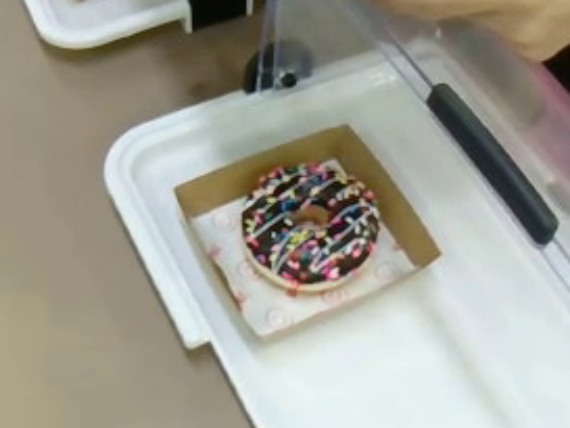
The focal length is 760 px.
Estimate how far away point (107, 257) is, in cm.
52.7
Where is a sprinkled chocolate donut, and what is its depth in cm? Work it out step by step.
Pixel: (310, 218)
Opposite edges: (243, 227), (378, 227)
Apparent size = 378 − 243 = 135 px
Physical size ≈ 9.1 cm
Distance = focal length × physical size / apparent size = 760 × 9.1 / 135 = 51.2 cm
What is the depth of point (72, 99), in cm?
59.5
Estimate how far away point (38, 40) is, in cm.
62.8
